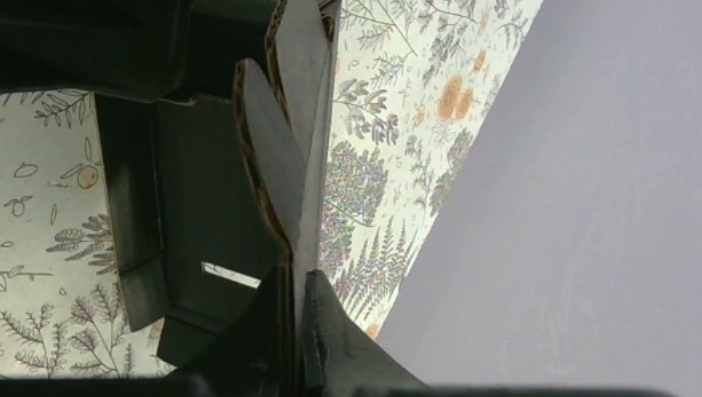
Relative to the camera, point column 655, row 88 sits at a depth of 0.607 meters.
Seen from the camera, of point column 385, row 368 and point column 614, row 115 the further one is point column 614, row 115.
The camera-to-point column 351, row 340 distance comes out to 0.095 meters.
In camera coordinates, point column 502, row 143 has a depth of 0.640 meters.
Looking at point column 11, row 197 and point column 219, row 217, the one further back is point column 219, row 217.
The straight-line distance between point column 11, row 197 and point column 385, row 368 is 0.160 meters.
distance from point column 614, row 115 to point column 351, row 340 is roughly 0.591 meters
